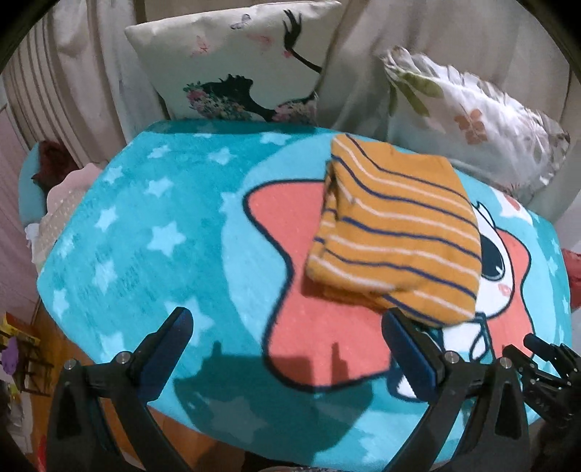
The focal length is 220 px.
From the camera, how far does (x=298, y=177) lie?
0.32 metres

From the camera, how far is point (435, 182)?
23.5 cm

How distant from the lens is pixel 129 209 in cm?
29.3

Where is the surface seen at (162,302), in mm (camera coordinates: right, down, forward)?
(-144, 66, 222)

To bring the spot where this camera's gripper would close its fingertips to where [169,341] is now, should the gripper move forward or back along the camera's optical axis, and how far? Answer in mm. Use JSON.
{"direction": "back", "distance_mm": 50}

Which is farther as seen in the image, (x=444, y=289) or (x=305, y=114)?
(x=305, y=114)

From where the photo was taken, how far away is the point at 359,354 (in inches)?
7.75

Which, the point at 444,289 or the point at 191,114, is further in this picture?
the point at 191,114

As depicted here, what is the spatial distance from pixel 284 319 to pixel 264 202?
0.511 feet

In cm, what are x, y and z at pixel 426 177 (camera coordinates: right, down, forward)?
(18.1, -8.8, 24.2)

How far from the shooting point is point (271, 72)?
0.899ft

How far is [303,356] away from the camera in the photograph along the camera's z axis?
197 millimetres

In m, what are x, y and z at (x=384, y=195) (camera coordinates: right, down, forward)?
(0.107, -0.055, 0.227)

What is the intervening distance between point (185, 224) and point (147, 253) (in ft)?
0.22

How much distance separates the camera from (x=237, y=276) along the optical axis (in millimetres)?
241

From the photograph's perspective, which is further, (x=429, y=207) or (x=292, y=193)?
(x=292, y=193)

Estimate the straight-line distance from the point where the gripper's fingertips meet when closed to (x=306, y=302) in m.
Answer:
0.10

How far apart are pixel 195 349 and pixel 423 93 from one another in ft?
1.63

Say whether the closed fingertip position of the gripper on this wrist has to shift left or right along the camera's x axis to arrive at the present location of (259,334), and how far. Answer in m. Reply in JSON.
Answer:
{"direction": "left", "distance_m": 0.028}

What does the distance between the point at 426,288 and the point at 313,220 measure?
15.8cm

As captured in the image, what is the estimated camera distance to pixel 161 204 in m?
0.30

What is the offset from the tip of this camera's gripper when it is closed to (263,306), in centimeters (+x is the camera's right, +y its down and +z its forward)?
(-2.5, 2.9, 9.4)

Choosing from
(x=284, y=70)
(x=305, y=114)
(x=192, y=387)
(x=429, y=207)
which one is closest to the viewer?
(x=192, y=387)

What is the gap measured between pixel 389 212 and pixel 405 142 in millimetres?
266

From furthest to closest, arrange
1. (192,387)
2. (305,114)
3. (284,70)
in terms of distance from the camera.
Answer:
1. (305,114)
2. (284,70)
3. (192,387)

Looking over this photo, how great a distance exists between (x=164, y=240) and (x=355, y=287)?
9.43 inches

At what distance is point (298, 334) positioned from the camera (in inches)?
8.23
